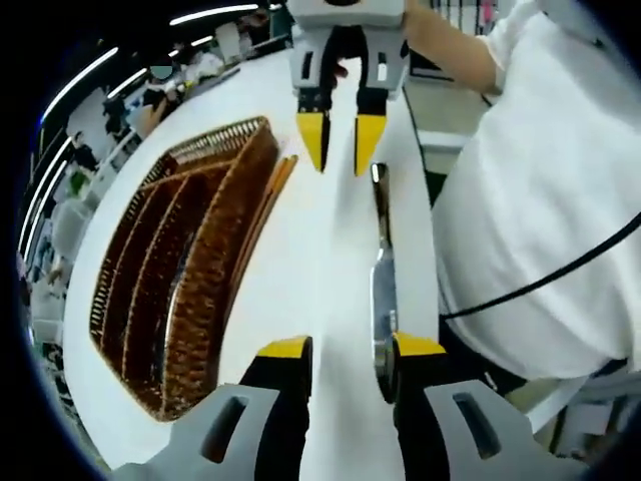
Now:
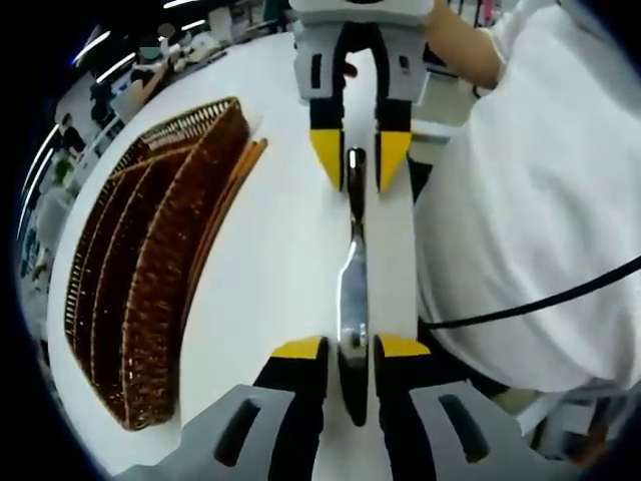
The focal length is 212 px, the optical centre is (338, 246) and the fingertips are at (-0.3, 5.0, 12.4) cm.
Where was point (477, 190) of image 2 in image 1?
[484, 192]
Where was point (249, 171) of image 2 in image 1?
[284, 184]
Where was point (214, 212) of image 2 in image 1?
[254, 221]
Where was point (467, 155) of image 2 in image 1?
[475, 160]
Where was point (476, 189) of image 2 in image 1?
[483, 191]
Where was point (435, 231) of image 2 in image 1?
[451, 234]
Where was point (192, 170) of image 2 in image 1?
[233, 182]
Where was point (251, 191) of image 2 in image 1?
[287, 203]
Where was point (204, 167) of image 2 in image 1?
[243, 180]
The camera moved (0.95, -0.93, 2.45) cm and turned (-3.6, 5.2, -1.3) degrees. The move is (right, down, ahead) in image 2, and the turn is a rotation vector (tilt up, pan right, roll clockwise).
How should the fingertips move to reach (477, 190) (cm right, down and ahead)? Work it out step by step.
In image 1: (484, 192)
Lens distortion: too large to triangulate
Estimated depth ~ 13.2 cm
Right of the camera ~ 10.6 cm
Down from the camera ~ -4.2 cm
Offset = (right, down, depth) - fingertips = (10.6, -4.2, 13.2) - (-0.3, 5.0, 12.4) = (10.9, -9.2, 0.8) cm
Would the fingertips close on that exact spot? no
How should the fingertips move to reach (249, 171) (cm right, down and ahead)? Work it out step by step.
In image 1: (284, 184)
Lens distortion: too large to triangulate
Estimated depth ~ 18.6 cm
Right of the camera ~ -8.7 cm
Down from the camera ~ -7.3 cm
Offset = (right, down, depth) - fingertips = (-8.7, -7.3, 18.6) - (-0.3, 5.0, 12.4) = (-8.4, -12.3, 6.2) cm
Would the fingertips close on that exact spot? no
